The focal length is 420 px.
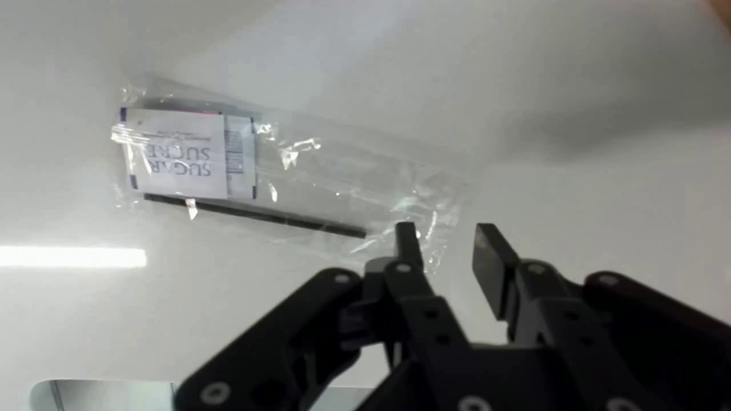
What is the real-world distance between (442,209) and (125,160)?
0.173m

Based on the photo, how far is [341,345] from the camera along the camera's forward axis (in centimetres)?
11.9

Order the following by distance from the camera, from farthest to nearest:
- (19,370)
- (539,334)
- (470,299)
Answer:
(19,370) → (470,299) → (539,334)

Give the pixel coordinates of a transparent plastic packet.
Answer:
(331, 177)

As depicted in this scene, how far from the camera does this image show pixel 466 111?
21.2cm

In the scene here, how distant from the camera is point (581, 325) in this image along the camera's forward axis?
0.094 metres

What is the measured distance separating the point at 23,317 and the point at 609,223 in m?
0.351

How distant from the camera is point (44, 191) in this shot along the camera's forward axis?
0.755 ft

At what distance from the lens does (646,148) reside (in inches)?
8.56

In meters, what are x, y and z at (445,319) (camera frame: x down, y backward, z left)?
(0.025, -0.095, -0.017)

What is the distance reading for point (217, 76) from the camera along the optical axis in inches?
8.22

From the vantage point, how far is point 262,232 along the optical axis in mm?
236

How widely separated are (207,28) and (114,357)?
211 millimetres

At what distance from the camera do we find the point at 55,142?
0.221 metres

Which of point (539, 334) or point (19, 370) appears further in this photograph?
point (19, 370)

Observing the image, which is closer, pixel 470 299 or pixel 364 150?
pixel 364 150

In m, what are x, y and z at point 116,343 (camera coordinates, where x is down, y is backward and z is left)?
(0.086, -0.263, 0.159)

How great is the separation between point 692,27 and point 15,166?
0.350 meters
